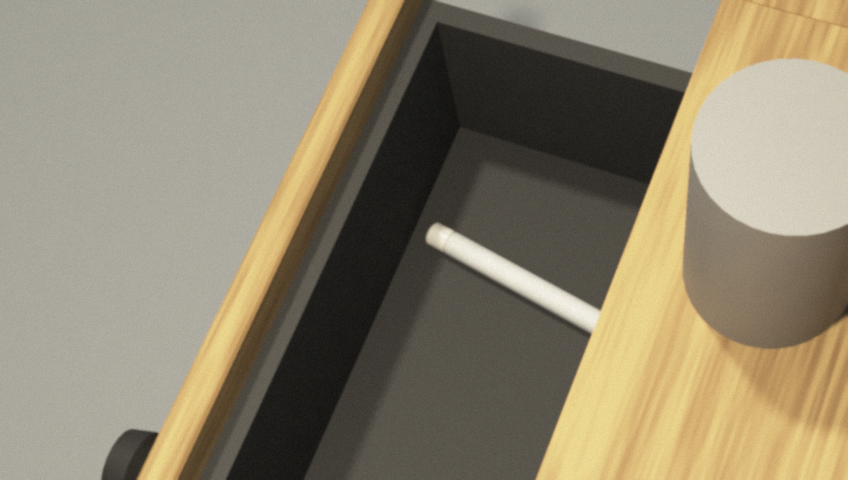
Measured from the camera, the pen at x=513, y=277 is 57 cm away.
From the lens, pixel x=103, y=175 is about 92 cm away.
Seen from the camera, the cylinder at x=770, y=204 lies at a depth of 37 cm.
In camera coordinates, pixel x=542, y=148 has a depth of 60 cm.
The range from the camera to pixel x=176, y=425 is 47 cm.
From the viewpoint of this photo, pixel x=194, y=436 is 47 cm away.
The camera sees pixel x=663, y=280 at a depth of 45 cm.
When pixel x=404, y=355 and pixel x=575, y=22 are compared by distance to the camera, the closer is pixel x=404, y=355.
